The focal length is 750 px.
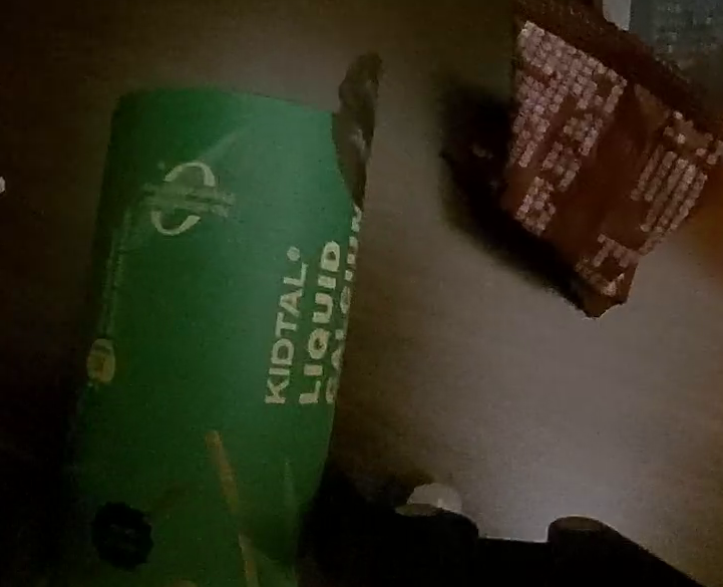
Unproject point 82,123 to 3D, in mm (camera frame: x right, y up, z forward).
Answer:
(-64, 40, 162)

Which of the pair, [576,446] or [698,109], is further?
[576,446]

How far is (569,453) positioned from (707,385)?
4.7cm

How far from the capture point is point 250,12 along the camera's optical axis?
172mm

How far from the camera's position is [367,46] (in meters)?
0.18

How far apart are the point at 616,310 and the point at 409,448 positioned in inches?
2.58

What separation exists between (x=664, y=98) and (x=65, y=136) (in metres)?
0.14

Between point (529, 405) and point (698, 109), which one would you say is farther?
point (529, 405)

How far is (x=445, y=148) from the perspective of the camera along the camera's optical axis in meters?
0.18

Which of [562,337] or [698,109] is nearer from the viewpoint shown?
[698,109]

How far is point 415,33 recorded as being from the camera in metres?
0.18

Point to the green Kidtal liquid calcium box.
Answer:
(211,391)

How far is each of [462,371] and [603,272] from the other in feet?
0.14

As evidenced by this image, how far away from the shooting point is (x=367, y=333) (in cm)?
17.7

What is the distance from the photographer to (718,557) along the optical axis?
0.20 m

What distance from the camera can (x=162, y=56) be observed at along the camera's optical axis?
0.17 metres

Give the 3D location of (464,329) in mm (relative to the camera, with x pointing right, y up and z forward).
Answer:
(25, -9, 182)

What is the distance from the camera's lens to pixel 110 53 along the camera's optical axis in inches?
6.45
